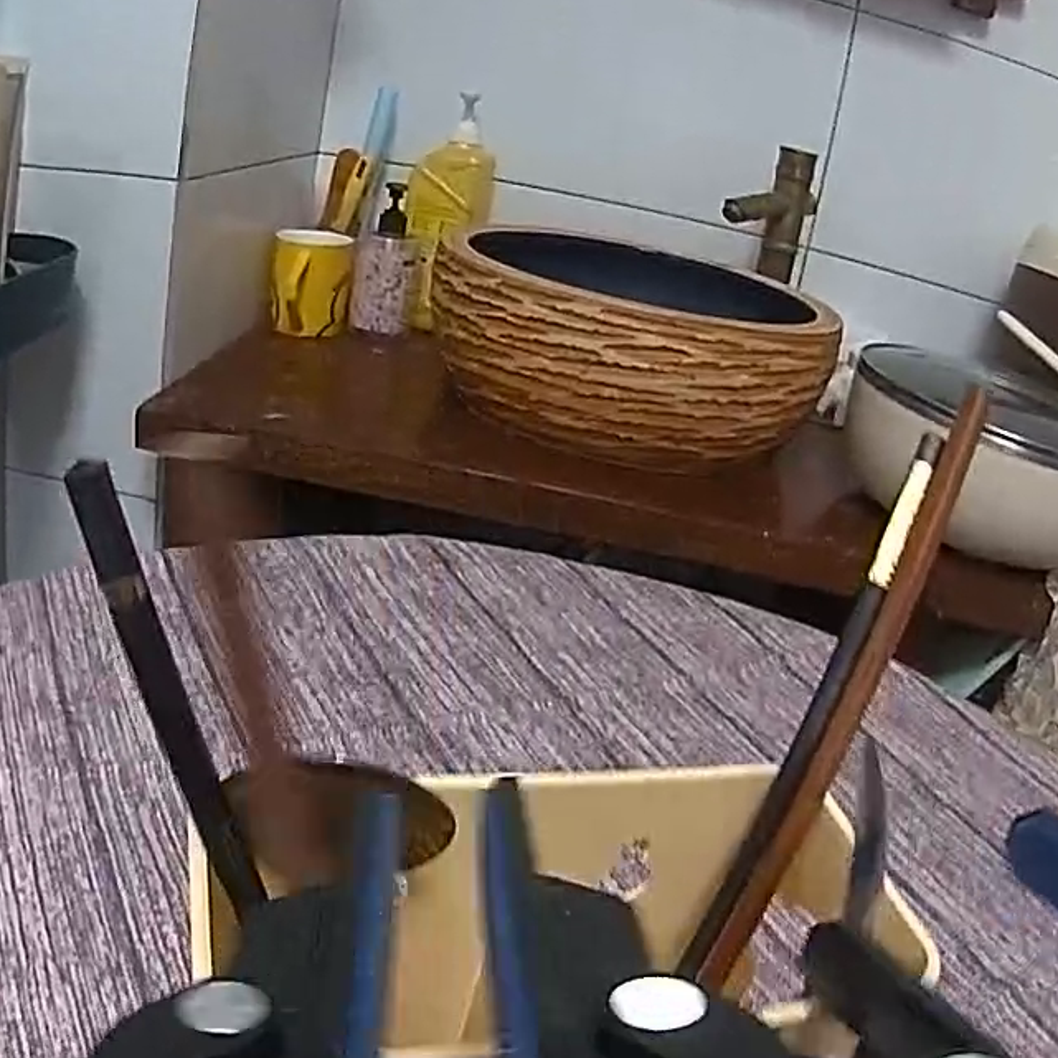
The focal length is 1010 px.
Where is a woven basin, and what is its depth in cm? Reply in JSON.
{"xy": [611, 349], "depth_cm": 75.2}
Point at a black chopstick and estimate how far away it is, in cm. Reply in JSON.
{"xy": [88, 482], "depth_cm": 15.4}
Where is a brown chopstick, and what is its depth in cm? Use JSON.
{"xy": [877, 624], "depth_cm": 21.6}
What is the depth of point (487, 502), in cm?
77.9
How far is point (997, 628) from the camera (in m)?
0.75
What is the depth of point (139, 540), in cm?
93.6
